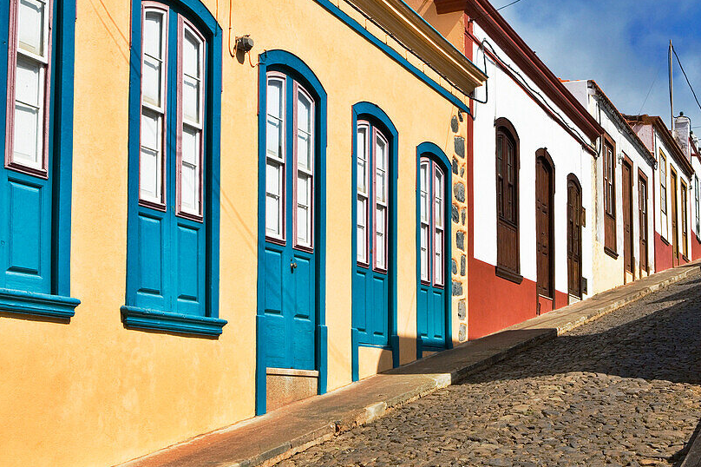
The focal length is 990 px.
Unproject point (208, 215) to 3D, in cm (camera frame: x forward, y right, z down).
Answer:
(840, -119, -15)

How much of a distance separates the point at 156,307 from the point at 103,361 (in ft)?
2.69

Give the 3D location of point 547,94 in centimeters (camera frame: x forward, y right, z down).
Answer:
(1957, 391, -277)

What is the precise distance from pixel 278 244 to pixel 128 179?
2.43m

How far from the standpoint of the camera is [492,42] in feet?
54.1

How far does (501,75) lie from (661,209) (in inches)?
697

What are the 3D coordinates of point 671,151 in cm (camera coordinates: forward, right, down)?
(3500, 1145, -293)

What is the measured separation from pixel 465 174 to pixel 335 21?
4639mm

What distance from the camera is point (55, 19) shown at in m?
6.83

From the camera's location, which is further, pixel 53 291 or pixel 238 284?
pixel 238 284

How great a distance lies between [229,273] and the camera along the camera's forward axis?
866 centimetres

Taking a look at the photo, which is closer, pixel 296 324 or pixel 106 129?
pixel 106 129

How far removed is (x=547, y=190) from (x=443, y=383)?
9584mm

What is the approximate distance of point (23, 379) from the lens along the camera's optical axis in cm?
624

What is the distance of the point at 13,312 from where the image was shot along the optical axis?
6.19m

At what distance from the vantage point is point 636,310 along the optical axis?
57.0ft

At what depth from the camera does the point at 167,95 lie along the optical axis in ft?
26.4

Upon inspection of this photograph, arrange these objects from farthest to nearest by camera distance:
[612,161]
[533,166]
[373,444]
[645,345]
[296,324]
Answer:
[612,161] > [533,166] > [645,345] > [296,324] > [373,444]

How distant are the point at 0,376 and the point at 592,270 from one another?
59.1ft

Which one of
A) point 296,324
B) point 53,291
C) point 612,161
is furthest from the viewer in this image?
point 612,161

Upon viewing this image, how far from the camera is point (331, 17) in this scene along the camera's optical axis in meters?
10.8

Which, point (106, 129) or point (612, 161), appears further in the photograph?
point (612, 161)

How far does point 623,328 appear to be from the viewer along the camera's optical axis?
14606 mm
